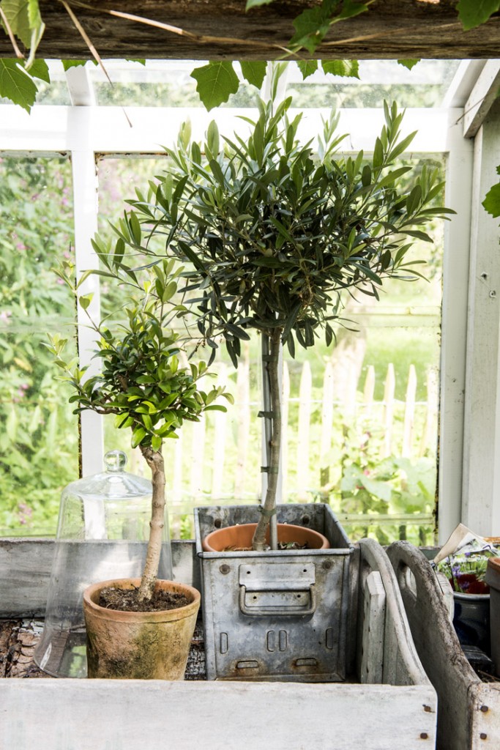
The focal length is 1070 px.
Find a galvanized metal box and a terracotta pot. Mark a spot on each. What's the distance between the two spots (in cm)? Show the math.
Galvanized metal box: pixel (276, 600), depth ≈ 147.3 cm
Terracotta pot: pixel (248, 532), depth ≈ 164.9 cm
Difference across the image ≈ 7.8 cm
Depth difference = 164.9 - 147.3 = 17.6 cm
Total distance = √(difference across the image² + depth difference²) = √(7.8² + 17.6²) = 19.3 cm
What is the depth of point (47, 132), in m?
2.02
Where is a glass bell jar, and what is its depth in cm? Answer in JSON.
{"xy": [95, 557], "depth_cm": 165.3}
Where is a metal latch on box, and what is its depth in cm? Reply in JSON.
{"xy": [277, 589], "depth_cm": 146.6}
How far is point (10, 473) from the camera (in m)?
2.13
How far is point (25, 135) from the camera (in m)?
2.03
